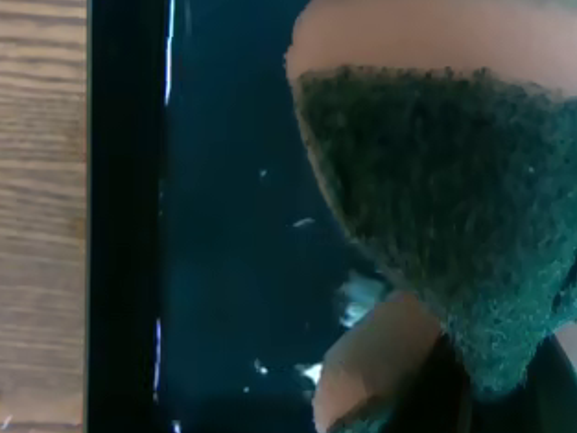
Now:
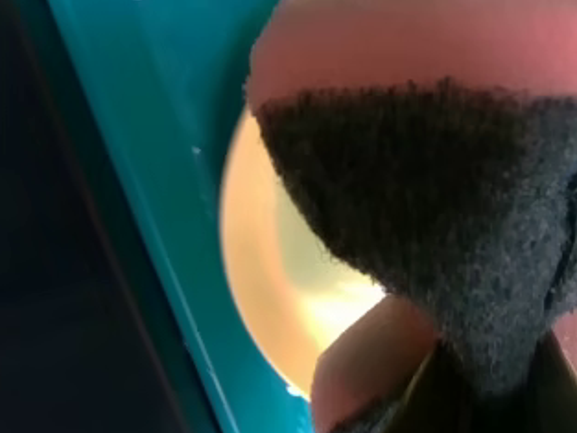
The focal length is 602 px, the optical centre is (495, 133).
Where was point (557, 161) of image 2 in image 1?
moved
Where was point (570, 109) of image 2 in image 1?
moved
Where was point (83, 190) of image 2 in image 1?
out of view
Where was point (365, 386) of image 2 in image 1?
on the gripper
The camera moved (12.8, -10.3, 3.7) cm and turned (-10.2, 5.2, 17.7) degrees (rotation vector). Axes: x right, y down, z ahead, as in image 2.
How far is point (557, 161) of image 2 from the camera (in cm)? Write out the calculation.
In image 1: it moved, so can't triangulate
Estimated depth ≈ 6.5 cm
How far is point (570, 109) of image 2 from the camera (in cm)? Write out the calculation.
In image 1: it moved, so can't triangulate
Estimated depth ≈ 6.4 cm
